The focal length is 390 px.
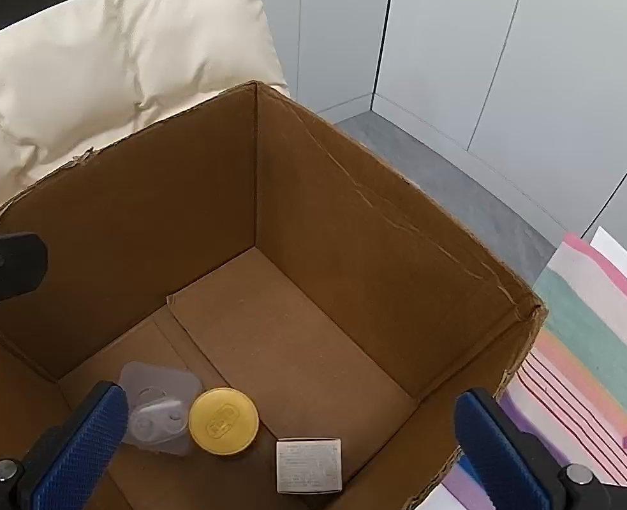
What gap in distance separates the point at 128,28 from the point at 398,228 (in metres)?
0.37

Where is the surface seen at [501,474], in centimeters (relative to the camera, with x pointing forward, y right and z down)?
(7.6, 4.6, 5.1)

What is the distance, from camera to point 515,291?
0.22m

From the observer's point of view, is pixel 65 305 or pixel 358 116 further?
pixel 358 116

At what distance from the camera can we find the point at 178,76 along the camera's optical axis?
0.40 meters

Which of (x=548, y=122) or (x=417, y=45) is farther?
(x=417, y=45)

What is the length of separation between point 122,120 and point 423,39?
3.468ft

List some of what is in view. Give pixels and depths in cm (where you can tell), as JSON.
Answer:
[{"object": "open brown cardboard box", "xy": [338, 179], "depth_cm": 29.6}, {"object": "striped multicolour mat", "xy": [625, 358]}]

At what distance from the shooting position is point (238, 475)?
312 mm

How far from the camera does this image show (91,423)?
0.259 ft

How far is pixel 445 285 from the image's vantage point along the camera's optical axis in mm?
264

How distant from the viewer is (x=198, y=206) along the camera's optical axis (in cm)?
35.0

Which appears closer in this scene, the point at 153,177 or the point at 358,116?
the point at 153,177

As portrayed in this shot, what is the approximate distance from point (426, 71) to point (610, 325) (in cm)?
103.5

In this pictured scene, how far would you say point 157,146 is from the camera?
10.64 inches

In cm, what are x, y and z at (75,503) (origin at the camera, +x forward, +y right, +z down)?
(6.5, -5.5, 5.7)

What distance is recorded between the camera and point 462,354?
283mm

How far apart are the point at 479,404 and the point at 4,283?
0.445 ft
